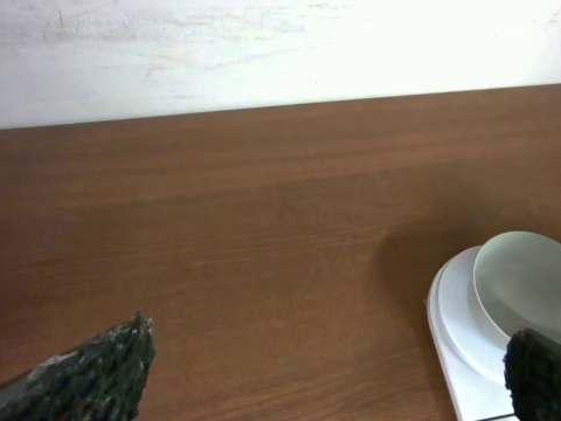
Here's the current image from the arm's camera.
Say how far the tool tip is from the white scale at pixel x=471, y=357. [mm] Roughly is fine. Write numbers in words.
Two hundred ninety-seven millimetres

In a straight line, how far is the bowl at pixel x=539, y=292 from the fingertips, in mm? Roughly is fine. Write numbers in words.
Three hundred fifty-seven millimetres

